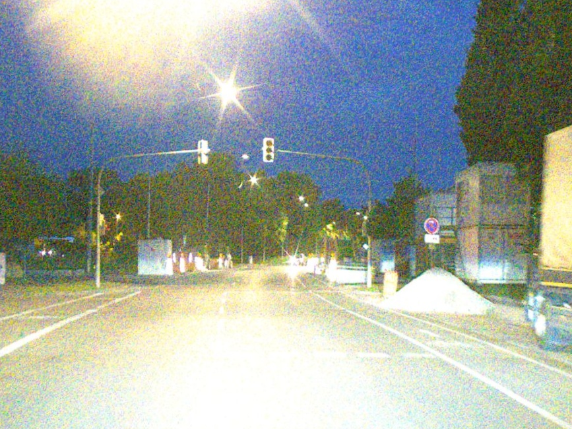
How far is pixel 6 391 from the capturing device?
493 inches

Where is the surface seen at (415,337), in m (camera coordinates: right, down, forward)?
(2.49, 2.24, 20.21)

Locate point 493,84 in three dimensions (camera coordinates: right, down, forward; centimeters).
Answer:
(1145, -684, 5859)

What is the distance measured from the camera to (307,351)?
1719 cm

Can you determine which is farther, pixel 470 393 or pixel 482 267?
pixel 482 267

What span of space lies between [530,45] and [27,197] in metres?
26.5

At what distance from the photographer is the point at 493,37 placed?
59.4 metres

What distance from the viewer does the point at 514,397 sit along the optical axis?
11.8 meters

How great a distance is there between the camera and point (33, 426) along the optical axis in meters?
9.74

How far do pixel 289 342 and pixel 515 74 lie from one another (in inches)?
1311

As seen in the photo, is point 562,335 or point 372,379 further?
point 562,335

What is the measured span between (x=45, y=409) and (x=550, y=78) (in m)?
32.0

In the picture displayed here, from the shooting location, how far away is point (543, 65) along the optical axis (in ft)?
132

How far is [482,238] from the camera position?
4921cm

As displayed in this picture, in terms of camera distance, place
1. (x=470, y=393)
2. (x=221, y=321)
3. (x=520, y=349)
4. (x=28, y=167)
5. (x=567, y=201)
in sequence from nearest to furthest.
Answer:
(x=470, y=393) < (x=567, y=201) < (x=520, y=349) < (x=221, y=321) < (x=28, y=167)

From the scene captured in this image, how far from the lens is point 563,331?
60.0ft

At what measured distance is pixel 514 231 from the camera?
49.2m

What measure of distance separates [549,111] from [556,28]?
3091mm

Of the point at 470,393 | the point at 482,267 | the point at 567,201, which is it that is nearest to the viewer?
the point at 470,393

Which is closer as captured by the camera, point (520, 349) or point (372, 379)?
point (372, 379)

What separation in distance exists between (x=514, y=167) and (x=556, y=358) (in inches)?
1300

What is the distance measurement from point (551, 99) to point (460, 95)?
21.3 m

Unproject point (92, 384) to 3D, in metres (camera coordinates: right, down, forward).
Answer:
(-2.36, 1.97, 12.98)
